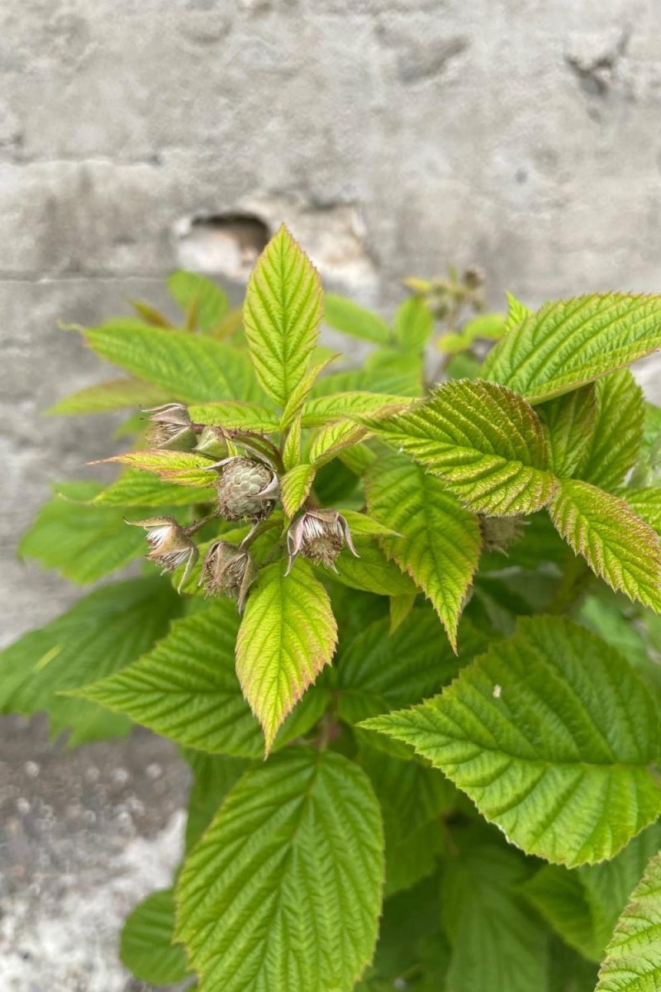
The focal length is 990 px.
the hole in concrete wall at 221,243 width (real): 3.6 centimetres
est. distance the flower bud at 168,545 to the hole in concrete wall at 221,243: 39.0 centimetres
the green leaf at 189,686 span across: 4.1 centimetres
required jaw opening for the spent raspberry flower at 319,537: 1.4 centimetres
gripper opening for the flower bud at 168,545: 1.1 centimetres
farther object (the green leaf at 189,686 | the flower bud at 168,545): the green leaf
approx. length of the hole in concrete wall at 221,243: 5.4 centimetres
